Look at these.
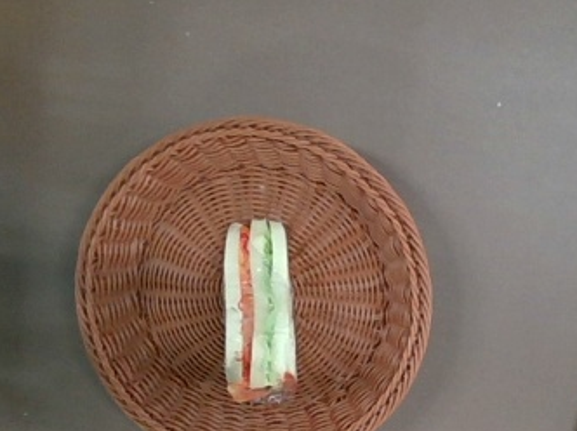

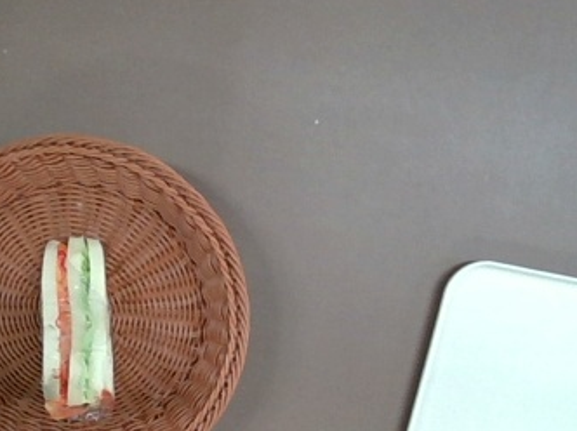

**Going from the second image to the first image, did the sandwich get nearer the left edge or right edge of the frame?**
right edge

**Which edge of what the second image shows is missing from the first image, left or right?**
right

